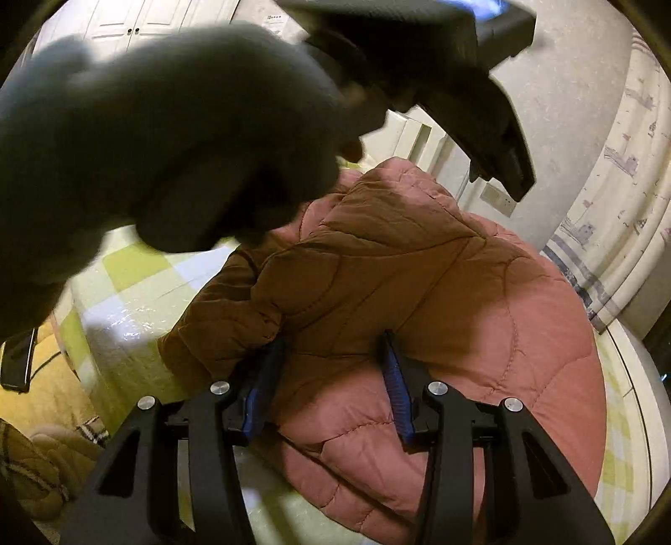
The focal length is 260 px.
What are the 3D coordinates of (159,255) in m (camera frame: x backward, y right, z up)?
(-0.202, -0.166, 0.019)

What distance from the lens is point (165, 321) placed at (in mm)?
157

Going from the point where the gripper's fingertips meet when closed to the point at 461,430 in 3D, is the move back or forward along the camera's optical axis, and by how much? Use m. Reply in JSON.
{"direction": "back", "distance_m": 0.071}

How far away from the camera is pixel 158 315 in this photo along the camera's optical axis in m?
0.16

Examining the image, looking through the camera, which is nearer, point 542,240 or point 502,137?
point 502,137

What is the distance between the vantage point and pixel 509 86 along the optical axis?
2.456ft

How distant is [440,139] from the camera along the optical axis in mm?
998

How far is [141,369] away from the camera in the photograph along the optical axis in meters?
0.12

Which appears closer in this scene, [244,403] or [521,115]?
[244,403]

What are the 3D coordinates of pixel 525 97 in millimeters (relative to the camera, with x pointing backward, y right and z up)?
(-730, 864, 821)

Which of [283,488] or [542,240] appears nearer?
[283,488]

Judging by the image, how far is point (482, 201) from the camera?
105.7 centimetres

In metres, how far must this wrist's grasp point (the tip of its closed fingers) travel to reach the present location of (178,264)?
0.17

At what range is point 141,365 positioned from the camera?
12.6cm

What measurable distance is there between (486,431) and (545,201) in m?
1.30

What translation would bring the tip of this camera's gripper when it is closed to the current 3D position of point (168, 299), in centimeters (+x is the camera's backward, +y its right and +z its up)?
(-4.3, -13.4, 1.8)

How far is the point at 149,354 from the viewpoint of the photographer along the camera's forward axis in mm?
134

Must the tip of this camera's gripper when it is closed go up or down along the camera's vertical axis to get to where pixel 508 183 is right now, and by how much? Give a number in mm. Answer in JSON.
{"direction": "up", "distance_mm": 87}

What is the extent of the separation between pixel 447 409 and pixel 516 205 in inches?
49.95

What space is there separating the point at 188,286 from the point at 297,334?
0.403 ft

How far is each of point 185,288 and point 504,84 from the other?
139.6 cm

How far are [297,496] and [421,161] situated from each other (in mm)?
1256

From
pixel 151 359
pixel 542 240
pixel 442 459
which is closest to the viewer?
pixel 442 459

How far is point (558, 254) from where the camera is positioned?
0.70 m

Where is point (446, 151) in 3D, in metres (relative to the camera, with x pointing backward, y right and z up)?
(-1.051, 0.519, 0.592)

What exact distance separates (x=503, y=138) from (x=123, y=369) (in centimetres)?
25.2

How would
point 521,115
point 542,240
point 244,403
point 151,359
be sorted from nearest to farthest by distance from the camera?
1. point 244,403
2. point 151,359
3. point 521,115
4. point 542,240
